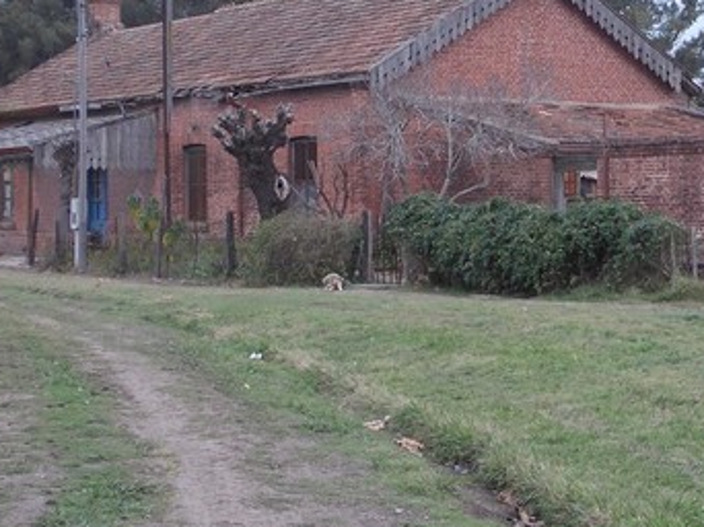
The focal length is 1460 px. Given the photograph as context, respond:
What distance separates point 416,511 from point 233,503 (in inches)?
44.7

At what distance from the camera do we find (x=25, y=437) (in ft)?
37.6

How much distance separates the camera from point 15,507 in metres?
8.99

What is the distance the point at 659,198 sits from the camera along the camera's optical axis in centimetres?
2564

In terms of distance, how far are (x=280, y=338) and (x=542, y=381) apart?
203 inches

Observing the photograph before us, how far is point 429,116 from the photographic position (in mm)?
29547

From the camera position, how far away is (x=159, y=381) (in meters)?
14.7

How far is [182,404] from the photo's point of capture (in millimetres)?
13268

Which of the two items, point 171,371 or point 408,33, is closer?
point 171,371

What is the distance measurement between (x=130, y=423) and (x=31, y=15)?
52354 mm

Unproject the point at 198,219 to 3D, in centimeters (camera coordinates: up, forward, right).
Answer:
(110, 3637, -379)

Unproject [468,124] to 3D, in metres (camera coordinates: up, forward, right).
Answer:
(2.80, 29.36, 2.34)

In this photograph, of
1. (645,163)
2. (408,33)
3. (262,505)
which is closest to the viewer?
(262,505)

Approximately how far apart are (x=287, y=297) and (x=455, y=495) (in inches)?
505

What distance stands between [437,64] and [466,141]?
2787 millimetres

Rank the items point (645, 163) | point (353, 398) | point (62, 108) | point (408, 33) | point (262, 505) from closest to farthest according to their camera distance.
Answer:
point (262, 505) → point (353, 398) → point (645, 163) → point (408, 33) → point (62, 108)

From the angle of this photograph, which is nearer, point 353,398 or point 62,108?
point 353,398

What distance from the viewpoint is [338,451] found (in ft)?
36.5

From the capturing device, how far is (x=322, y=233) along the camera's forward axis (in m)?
26.2

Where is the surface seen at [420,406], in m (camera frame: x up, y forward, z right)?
(-1.23, 12.71, 0.60)

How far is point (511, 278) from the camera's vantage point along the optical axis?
2324 cm

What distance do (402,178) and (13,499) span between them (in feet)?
67.8

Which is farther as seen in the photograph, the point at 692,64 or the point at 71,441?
the point at 692,64
